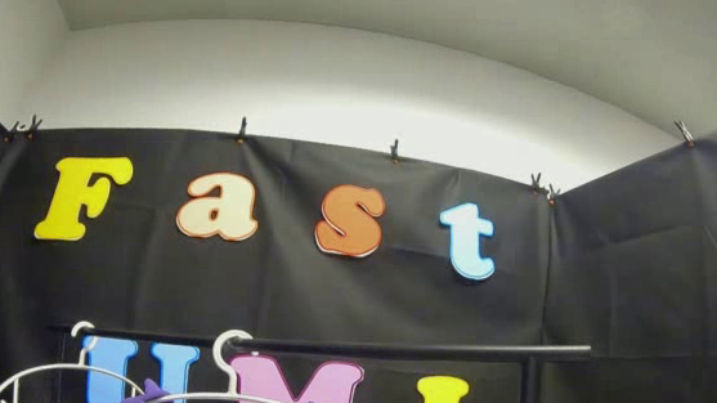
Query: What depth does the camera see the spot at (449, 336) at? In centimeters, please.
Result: Roughly 107.5cm.
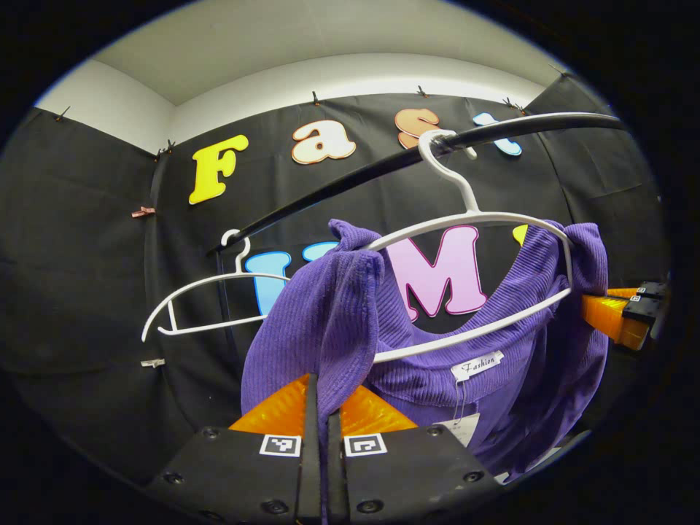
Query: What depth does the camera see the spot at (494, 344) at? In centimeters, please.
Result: Roughly 19.9cm.
